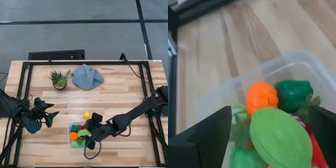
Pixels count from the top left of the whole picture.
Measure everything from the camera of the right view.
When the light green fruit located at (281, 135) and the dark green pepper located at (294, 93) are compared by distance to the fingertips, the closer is the light green fruit.
